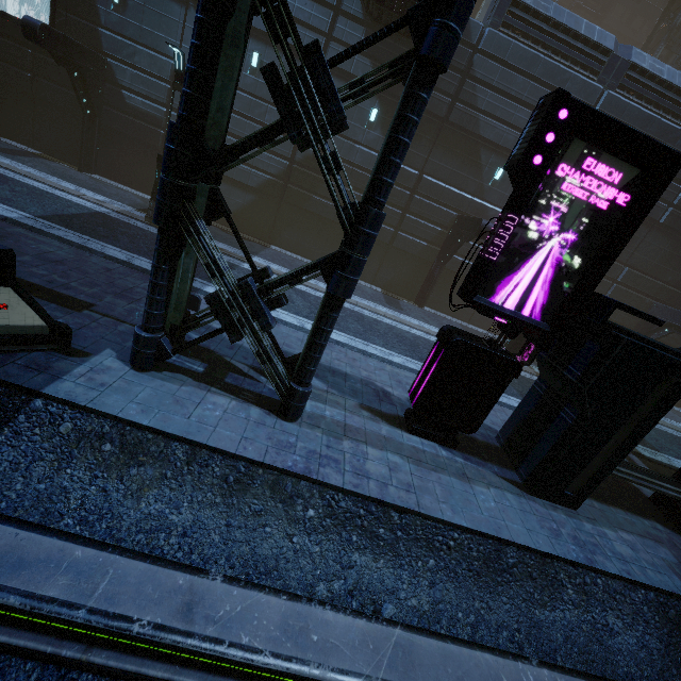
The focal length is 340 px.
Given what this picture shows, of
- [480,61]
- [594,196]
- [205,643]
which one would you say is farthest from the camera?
[480,61]

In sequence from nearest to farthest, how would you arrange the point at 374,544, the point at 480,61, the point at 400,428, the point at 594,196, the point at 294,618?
the point at 294,618 → the point at 374,544 → the point at 594,196 → the point at 400,428 → the point at 480,61

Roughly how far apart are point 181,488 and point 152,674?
186 centimetres

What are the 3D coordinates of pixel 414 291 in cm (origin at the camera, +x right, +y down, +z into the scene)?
(411, -275, 1892)

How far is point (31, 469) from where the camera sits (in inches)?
170

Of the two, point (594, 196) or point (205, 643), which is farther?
point (594, 196)

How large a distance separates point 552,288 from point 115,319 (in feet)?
26.6

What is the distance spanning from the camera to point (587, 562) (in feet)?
18.5

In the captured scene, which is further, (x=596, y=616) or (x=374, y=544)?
(x=596, y=616)

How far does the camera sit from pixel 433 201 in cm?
1711

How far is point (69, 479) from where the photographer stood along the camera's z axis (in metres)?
4.39

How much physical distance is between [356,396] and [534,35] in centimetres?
1793

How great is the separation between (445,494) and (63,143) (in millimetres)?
22217

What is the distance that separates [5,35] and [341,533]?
78.1 ft

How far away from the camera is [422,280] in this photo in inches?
735

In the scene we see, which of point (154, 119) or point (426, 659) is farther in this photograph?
point (154, 119)

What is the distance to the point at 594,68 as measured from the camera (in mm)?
15062

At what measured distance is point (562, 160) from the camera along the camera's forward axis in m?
5.18

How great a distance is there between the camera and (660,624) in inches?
225

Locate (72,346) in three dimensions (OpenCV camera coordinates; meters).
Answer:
(-4.33, 0.09, 5.50)

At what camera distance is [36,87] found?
15.5 metres

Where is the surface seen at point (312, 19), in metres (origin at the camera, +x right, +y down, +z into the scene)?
(-1.18, -13.46, 14.29)

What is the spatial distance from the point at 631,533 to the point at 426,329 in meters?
9.26
